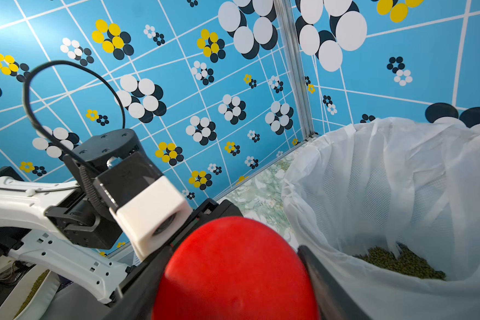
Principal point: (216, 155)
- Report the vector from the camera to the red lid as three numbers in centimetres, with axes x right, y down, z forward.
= (0.3, 4.4, 7.1)
